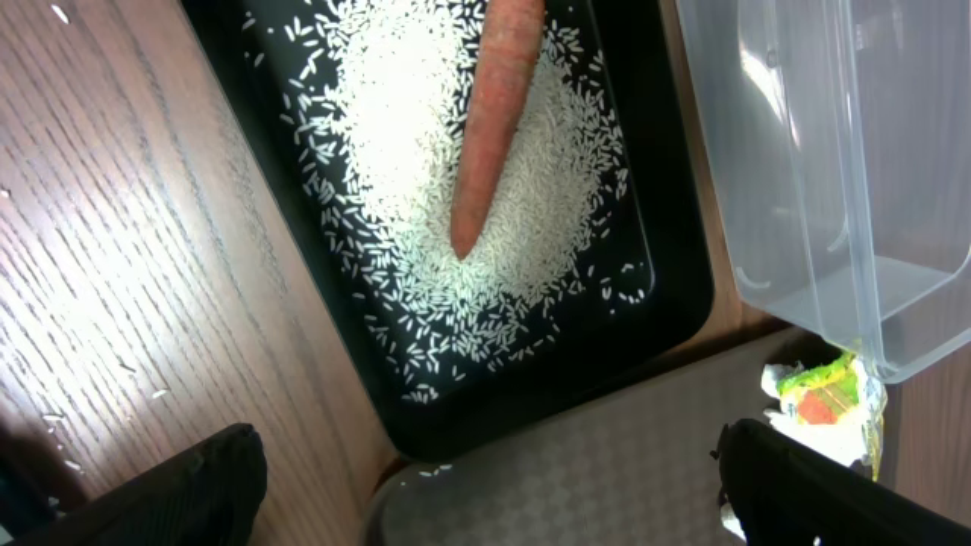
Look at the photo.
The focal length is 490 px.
Q1. With the black tray at [666, 288] as the reference, is the carrot down or up on screen?
A1. up

Q2. If the carrot stays put, which way does the black tray at [666, 288] go to reach it, right or left?
A2. left

Q3. fingertips past the carrot after moving the gripper 0.11 m forward? Yes or no?
A3. no

